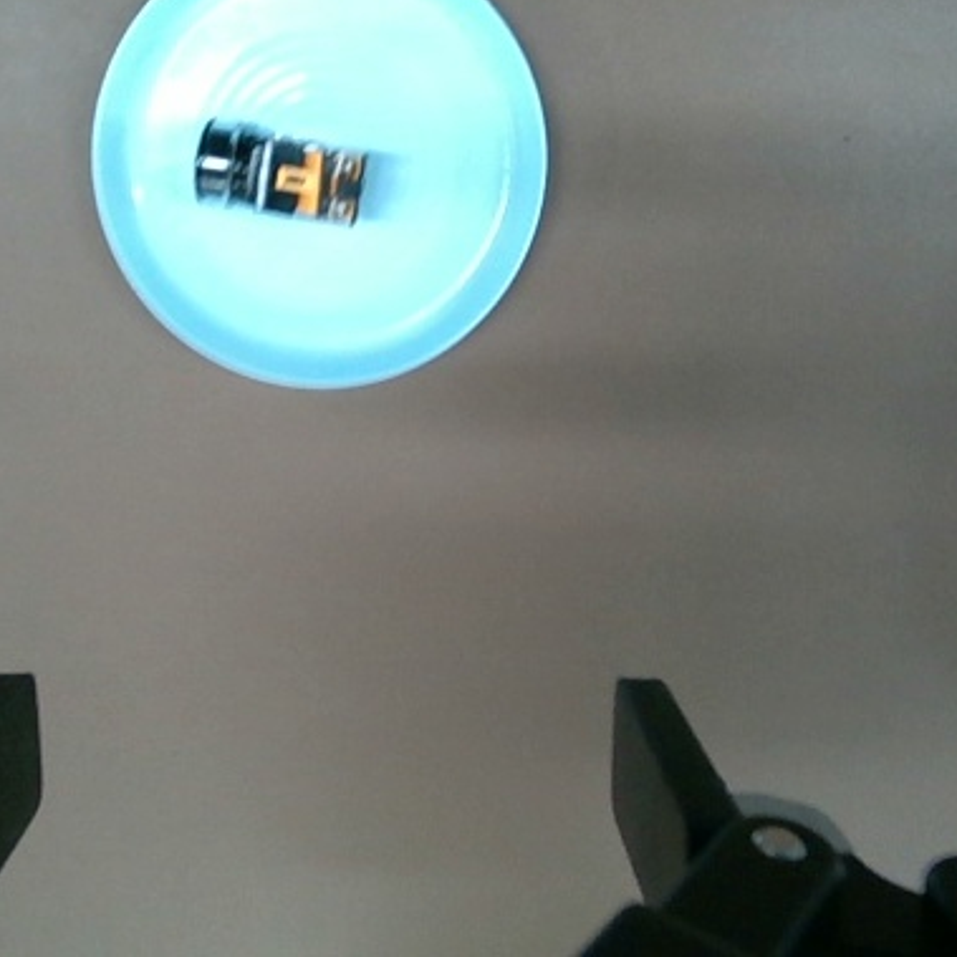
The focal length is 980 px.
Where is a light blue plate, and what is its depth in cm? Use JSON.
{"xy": [337, 36], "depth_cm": 39.9}
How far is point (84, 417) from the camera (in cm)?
44.4
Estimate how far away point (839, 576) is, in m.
0.457
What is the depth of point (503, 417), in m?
0.441
